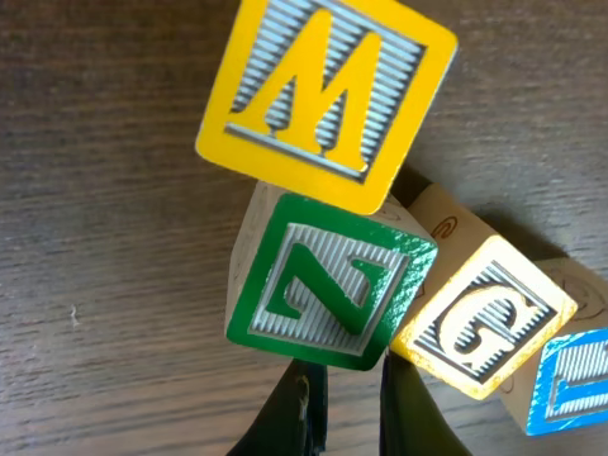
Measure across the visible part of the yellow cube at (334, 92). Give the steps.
Physical size ≈ 3.0 cm
Opposite edges: (226, 53), (420, 124)
Size in the image = √((420 - 226)² + (124 - 53)²) = 207 px
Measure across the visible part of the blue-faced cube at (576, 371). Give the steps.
Physical size ≈ 3.9 cm
Opposite edges: (560, 429), (604, 280)
Size in the image = √((604 - 560)² + (429 - 280)²) = 155 px
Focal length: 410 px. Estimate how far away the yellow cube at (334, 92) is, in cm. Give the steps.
Distance = focal length × physical size / size in the image = 410 × 3.0 / 207 = 5.9 cm
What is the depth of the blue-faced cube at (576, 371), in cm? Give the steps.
Distance = focal length × physical size / size in the image = 410 × 3.9 / 155 = 10.3 cm
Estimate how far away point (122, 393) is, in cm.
11.0
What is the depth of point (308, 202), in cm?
6.6
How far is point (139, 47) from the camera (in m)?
0.08
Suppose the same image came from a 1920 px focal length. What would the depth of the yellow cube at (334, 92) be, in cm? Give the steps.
Distance = focal length × physical size / size in the image = 1920 × 3.0 / 207 = 27.8 cm
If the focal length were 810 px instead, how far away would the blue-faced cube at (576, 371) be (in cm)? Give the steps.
Distance = focal length × physical size / size in the image = 810 × 3.9 / 155 = 20.4 cm
